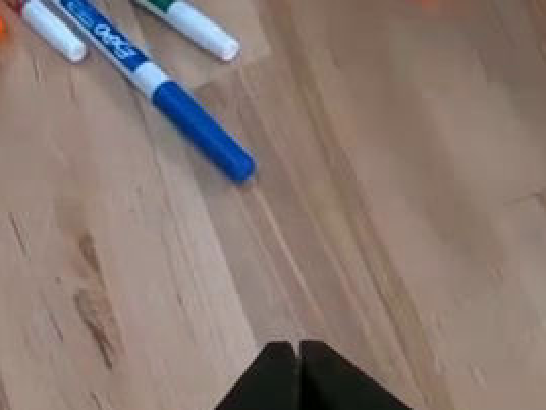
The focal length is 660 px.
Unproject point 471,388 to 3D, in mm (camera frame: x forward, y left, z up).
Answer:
(206, -62, -57)

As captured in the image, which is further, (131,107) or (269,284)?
(131,107)

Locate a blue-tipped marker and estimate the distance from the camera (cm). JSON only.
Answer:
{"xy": [135, 66], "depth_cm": 24.7}

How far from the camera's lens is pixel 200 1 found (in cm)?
26.3

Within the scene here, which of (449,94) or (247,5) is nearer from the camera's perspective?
(449,94)

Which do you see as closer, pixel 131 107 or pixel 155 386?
pixel 155 386

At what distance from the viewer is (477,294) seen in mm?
214

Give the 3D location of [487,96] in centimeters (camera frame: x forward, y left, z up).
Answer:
(23.5, -7.4, 3.7)

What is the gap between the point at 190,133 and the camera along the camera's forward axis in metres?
0.238

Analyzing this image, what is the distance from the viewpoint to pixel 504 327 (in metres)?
0.210

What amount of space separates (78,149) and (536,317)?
0.172 meters

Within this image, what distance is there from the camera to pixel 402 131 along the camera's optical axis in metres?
0.235

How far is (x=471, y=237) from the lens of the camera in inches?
8.69

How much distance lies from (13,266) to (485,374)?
16.9cm

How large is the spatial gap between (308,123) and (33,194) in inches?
4.20

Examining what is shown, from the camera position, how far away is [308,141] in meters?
0.239

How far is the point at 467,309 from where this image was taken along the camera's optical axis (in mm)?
214
